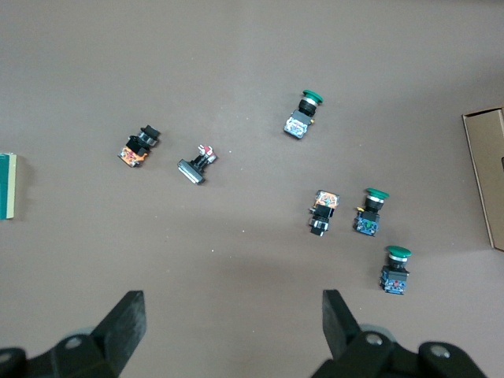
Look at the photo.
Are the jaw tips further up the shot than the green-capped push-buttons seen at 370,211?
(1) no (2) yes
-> (1)
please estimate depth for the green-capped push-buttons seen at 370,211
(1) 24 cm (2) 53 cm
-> (2)
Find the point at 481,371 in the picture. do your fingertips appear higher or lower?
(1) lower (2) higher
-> (2)
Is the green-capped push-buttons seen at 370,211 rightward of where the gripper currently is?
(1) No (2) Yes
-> (2)
